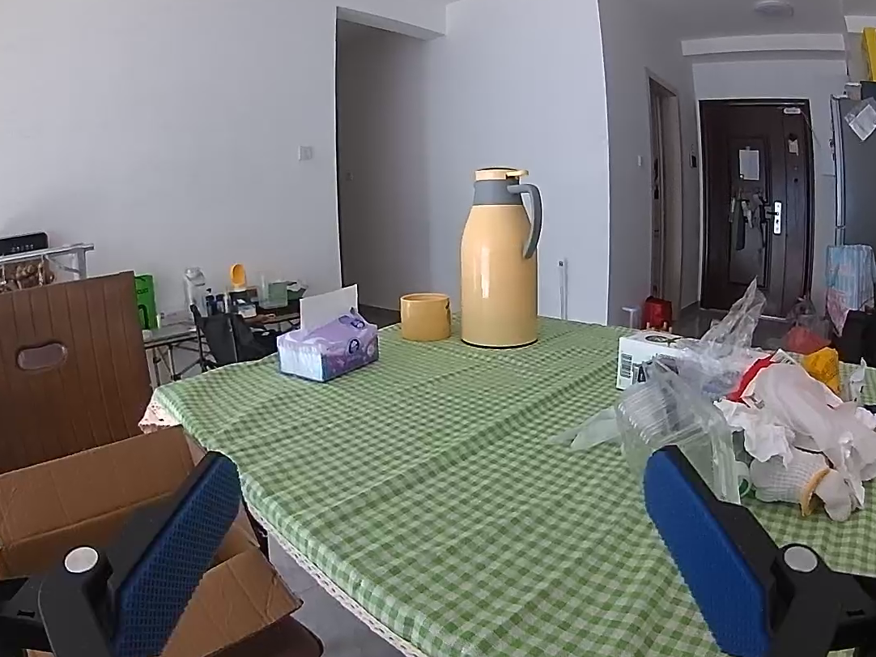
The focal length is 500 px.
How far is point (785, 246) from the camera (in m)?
3.985
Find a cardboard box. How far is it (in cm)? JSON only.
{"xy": [50, 509], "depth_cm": 41.8}
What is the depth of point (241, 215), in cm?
269.8
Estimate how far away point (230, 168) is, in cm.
260.3
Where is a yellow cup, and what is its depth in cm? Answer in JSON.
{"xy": [424, 312], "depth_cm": 92.8}
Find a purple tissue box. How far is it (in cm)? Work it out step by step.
Location: (343, 344)
Opposite edges: (279, 365), (376, 333)
Span in the image = sqrt((376 - 279)**2 + (365 - 333)**2) = 102 px
True span ~ 16.1 cm
Distance = focal length * true span / span in the image = 500 * 16.1 / 102 = 78.9 cm
